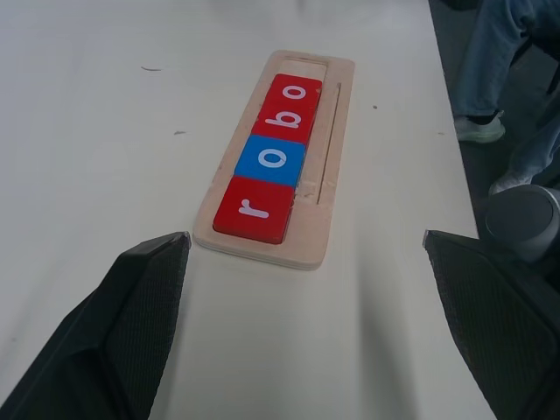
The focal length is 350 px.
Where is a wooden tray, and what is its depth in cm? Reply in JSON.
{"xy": [302, 249], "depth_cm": 16.3}
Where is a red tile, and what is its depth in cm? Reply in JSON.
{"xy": [255, 207], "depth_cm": 16.9}
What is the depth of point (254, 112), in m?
0.217
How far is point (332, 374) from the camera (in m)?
0.135
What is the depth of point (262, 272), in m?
0.160
